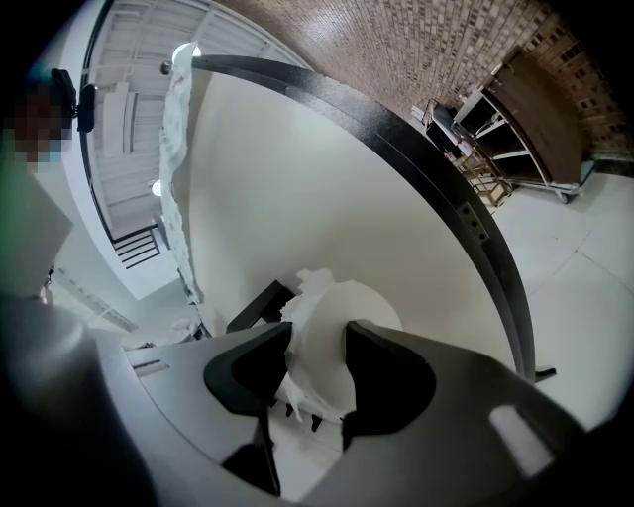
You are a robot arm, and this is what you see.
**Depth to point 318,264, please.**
Approx. 18.3 centimeters

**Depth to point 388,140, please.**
Approx. 10.0 centimeters

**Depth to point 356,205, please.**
Approx. 13.4 centimeters

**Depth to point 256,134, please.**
Approx. 15.2 centimeters

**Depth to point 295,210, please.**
Approx. 16.8 centimeters

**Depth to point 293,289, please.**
Approx. 22.7 centimeters

